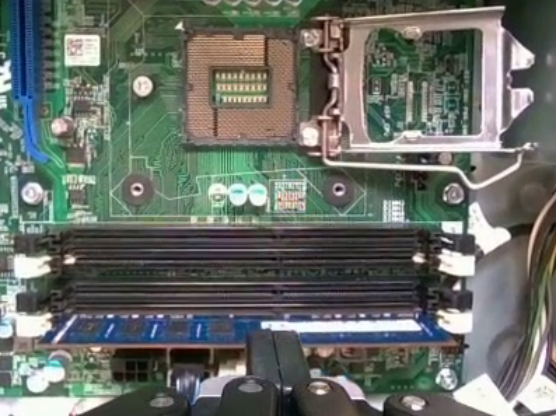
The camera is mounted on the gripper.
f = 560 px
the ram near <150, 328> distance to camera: 190 millimetres
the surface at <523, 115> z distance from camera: 191 millimetres
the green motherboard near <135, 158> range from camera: 202 millimetres
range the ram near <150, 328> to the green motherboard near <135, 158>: 61 millimetres
